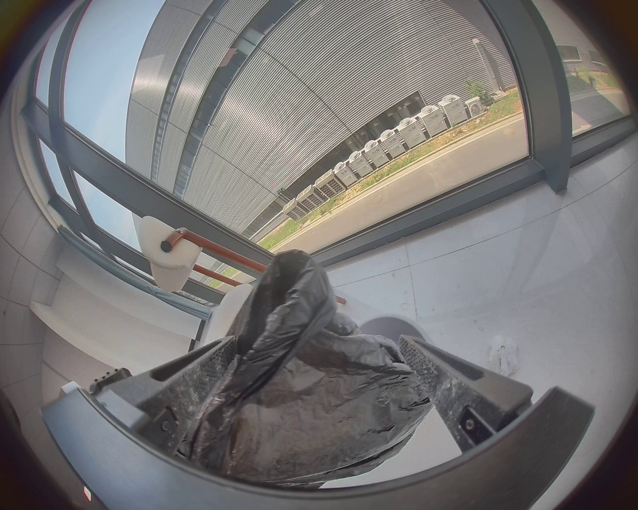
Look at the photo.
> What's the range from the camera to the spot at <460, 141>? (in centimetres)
approx. 40.2 cm
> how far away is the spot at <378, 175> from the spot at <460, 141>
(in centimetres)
approx. 31.9 cm
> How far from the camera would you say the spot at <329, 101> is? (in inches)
approx. 15.6 in
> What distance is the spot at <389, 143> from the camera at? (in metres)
approx. 0.480 m
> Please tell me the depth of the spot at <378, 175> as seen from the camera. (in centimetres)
approx. 58.4 cm
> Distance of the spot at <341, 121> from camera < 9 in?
no
